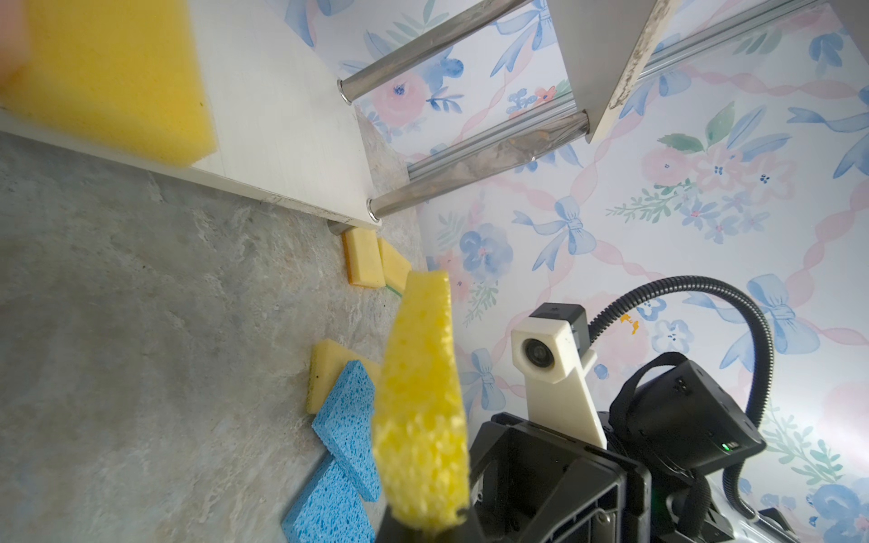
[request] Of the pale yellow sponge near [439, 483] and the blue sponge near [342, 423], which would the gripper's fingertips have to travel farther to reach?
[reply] the blue sponge
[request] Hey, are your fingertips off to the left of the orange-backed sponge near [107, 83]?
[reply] no
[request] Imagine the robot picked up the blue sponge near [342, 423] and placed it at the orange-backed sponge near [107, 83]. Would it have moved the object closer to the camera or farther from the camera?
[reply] closer
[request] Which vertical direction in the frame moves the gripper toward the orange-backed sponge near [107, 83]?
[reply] up
